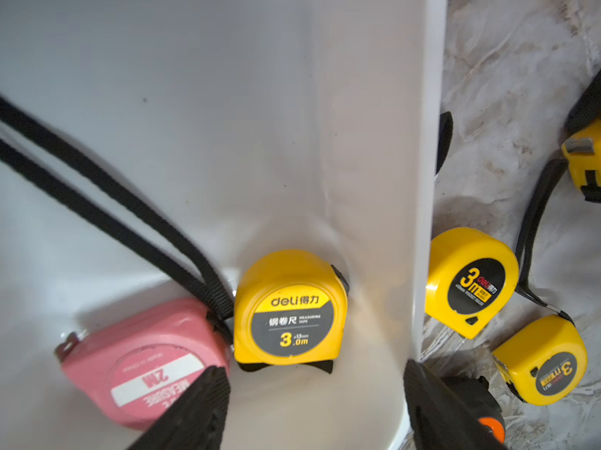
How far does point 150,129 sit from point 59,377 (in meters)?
0.12

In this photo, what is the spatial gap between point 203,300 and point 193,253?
0.02m

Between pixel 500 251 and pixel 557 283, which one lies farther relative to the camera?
pixel 557 283

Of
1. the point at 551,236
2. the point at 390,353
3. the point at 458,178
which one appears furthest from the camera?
the point at 551,236

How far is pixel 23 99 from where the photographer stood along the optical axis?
106mm

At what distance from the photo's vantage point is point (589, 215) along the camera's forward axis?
16.5 cm

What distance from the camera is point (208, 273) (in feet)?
0.43

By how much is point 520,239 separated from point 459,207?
53 mm

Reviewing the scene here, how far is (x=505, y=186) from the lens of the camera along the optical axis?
0.15 meters

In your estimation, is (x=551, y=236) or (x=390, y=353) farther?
(x=551, y=236)

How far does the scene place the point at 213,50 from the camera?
0.11 m

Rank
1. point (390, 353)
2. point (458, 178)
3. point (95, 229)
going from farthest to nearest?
point (458, 178), point (95, 229), point (390, 353)

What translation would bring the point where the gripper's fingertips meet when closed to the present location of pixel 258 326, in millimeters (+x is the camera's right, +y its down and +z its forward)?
(-25, -10, 23)

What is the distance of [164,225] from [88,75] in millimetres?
60

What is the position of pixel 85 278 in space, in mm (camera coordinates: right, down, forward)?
(-102, 24, 127)

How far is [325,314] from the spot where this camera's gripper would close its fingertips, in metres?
0.03

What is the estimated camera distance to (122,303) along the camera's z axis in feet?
0.44

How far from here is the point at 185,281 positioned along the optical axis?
13.1 centimetres

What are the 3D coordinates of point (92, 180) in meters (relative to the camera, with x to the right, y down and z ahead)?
(-0.087, -0.017, 0.114)

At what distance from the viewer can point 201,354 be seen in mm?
124

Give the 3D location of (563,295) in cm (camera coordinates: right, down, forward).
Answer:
(20.7, 5.2, 18.3)

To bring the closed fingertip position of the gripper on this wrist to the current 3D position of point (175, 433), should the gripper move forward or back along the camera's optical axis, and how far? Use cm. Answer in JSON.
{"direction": "back", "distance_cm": 3.0}

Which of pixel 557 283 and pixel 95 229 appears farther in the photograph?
pixel 557 283

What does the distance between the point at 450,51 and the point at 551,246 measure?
148mm

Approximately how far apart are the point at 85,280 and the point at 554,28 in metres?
0.27

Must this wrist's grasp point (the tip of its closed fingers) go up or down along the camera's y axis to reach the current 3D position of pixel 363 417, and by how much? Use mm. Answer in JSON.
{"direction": "down", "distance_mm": 31}

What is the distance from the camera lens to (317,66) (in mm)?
116
